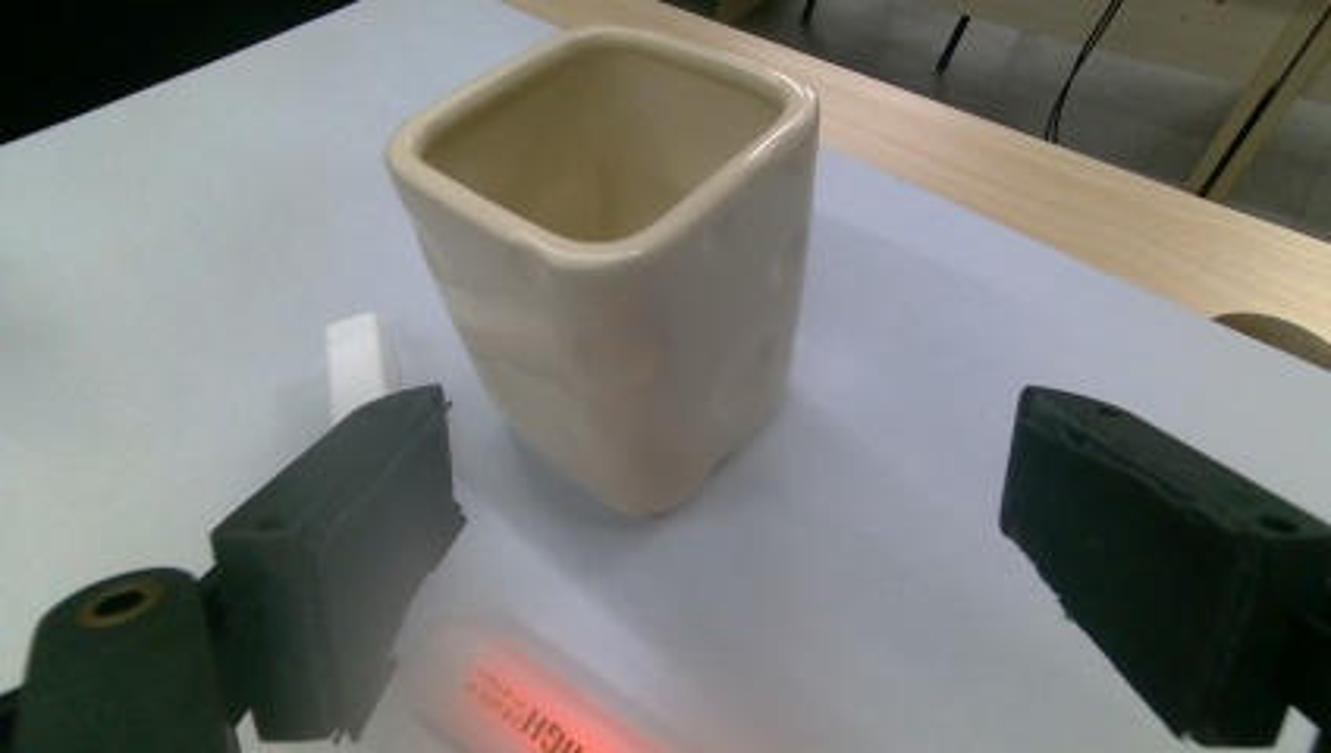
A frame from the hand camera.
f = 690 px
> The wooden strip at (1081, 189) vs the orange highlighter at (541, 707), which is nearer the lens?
The nearer one is the orange highlighter.
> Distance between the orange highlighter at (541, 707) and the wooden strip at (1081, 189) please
Best guess: 0.329 m.
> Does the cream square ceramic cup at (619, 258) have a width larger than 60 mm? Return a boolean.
true
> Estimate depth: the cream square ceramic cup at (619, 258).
About 0.125 m.
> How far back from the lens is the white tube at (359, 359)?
Estimated at 0.232 m.
